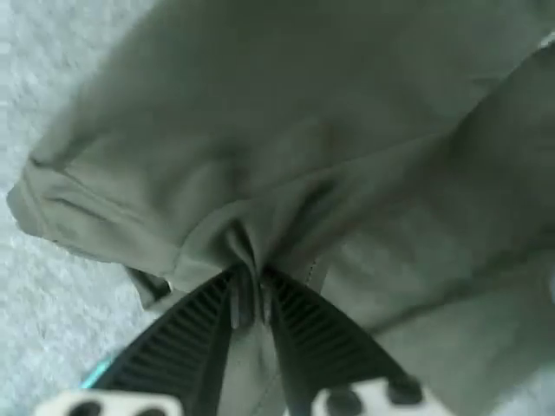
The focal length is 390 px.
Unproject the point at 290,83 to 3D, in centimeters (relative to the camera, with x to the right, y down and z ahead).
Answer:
(0.6, -5.0, 15.6)

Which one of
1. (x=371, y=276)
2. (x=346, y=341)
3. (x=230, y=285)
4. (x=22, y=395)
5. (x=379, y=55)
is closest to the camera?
(x=346, y=341)

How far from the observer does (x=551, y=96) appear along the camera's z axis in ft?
0.503

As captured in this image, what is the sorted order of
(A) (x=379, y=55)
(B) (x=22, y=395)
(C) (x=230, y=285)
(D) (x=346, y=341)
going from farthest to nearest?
1. (B) (x=22, y=395)
2. (A) (x=379, y=55)
3. (C) (x=230, y=285)
4. (D) (x=346, y=341)

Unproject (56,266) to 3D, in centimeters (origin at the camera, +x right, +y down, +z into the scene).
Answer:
(-11.4, 3.0, 20.5)

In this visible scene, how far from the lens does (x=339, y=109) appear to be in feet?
0.517

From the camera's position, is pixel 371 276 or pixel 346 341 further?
pixel 371 276

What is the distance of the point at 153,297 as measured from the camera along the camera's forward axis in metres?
0.199

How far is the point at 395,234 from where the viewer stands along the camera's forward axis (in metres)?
0.172

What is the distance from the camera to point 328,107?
15.8 centimetres

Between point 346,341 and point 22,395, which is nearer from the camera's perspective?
point 346,341

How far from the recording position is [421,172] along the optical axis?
0.540 ft

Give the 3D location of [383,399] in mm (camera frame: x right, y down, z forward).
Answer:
(20, 35, 73)

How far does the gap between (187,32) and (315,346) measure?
0.125m

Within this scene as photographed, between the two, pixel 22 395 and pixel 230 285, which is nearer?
pixel 230 285

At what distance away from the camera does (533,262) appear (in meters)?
0.167

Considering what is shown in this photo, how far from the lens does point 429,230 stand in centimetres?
17.1

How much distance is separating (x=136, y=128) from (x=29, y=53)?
64mm

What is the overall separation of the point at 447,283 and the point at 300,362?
0.112 meters

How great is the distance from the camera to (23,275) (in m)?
0.209

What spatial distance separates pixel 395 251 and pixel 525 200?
5.6 centimetres

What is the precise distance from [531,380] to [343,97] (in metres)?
0.158

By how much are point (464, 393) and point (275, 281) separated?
12.9 cm
